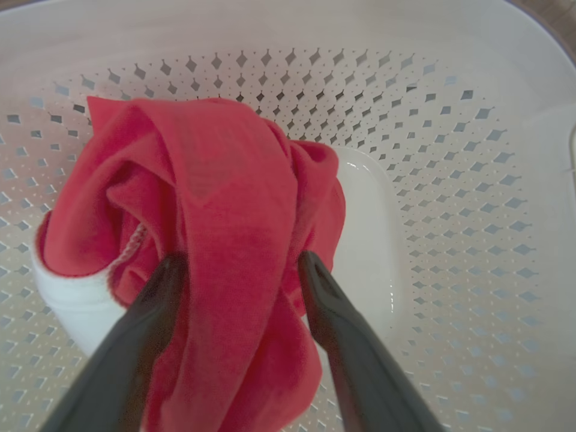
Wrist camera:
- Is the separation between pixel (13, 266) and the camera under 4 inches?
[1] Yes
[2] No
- 2
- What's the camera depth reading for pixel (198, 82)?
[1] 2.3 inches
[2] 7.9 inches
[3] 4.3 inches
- 2
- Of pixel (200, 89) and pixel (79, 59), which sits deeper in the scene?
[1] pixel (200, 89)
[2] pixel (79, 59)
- 1
